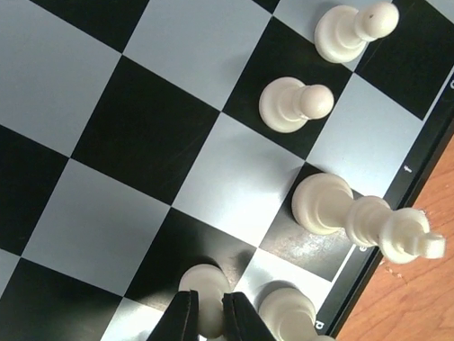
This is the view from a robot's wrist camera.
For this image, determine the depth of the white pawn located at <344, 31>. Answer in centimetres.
9.7 cm
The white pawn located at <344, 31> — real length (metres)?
0.022 m
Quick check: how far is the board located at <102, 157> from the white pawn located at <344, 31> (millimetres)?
76 mm
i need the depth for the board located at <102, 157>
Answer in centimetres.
9.8 cm
